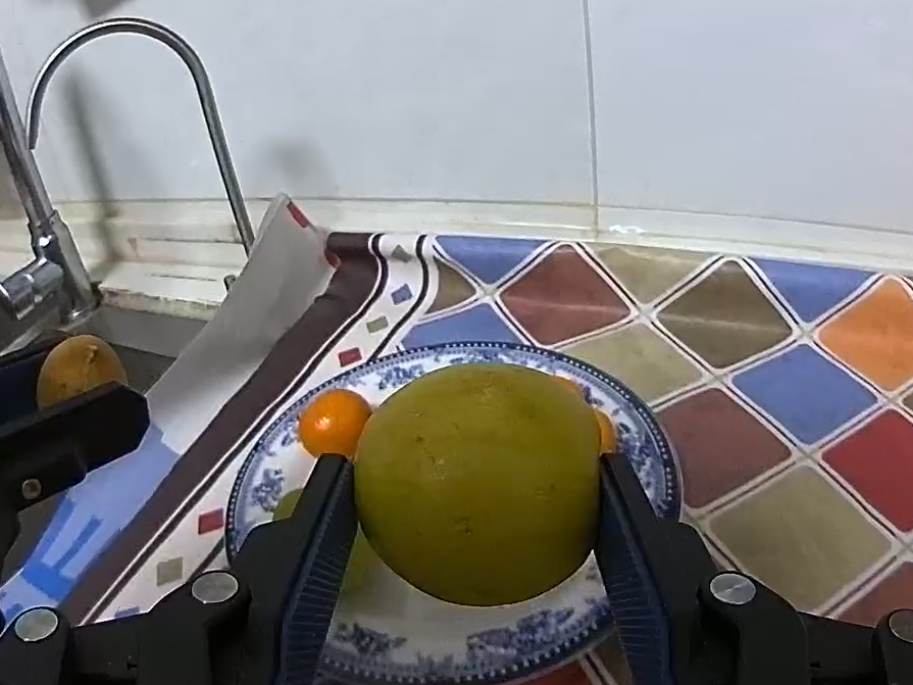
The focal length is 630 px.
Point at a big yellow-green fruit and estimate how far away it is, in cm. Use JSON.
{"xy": [476, 469], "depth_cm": 10.1}
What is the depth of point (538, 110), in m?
0.397
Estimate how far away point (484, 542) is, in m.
0.099
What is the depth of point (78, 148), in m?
0.566
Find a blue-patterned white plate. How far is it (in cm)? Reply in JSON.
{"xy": [398, 639], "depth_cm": 22.6}
